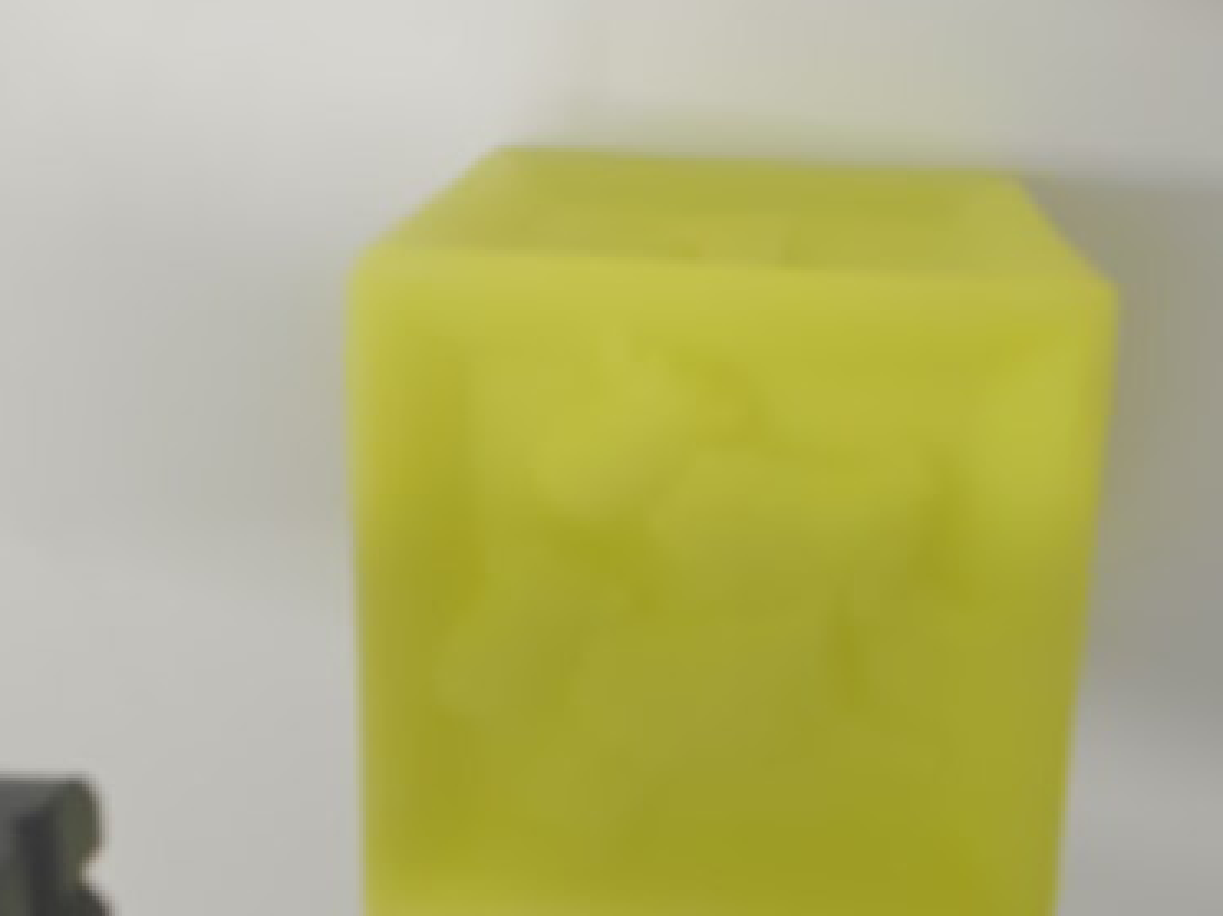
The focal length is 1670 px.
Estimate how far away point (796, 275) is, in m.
0.120
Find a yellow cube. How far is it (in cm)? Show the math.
Position in the image: (730, 439)
Endpoints: (358, 541), (1087, 557)
Span in pixels = sqrt((1087 - 358)^2 + (557 - 541)^2) = 729 px
Real span ≈ 5.4 cm
Distance = focal length * real span / span in pixels = 1670 * 5.4 / 729 = 12.4 cm
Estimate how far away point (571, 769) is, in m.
0.129
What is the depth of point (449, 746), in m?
0.128
